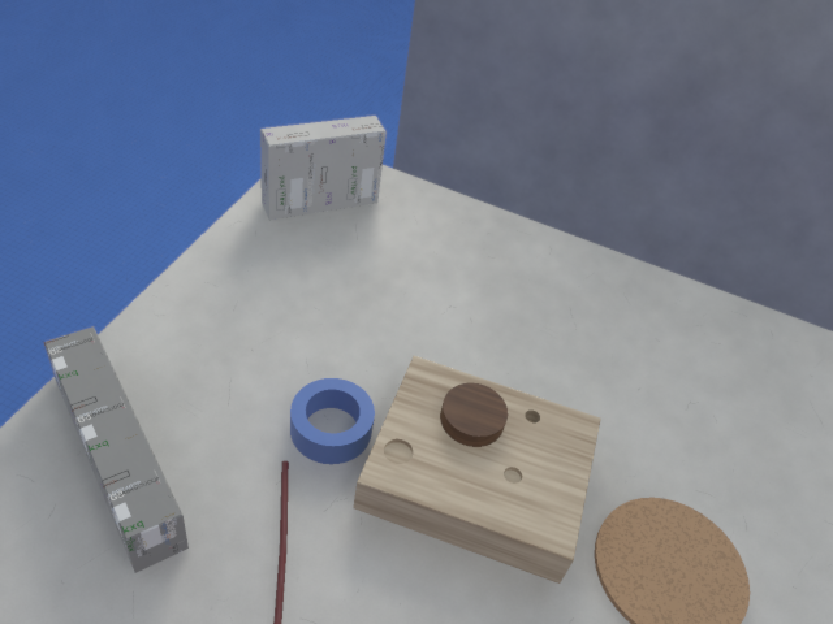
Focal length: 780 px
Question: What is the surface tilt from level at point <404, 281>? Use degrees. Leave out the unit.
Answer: 0

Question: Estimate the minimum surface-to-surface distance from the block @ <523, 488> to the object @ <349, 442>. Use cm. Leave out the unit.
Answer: 0.7

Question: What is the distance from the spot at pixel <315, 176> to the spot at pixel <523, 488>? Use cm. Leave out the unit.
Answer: 28.6

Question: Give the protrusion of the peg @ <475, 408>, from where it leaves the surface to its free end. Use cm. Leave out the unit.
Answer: 1.1

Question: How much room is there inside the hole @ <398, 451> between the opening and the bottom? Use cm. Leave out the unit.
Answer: 0.3

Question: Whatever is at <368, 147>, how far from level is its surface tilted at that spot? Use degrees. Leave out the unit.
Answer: 90

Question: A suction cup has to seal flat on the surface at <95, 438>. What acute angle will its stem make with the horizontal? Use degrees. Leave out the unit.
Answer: 90

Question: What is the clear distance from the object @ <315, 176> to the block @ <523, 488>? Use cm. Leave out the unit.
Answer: 17.8

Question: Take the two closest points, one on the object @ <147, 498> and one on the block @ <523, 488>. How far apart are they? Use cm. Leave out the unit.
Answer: 9.0

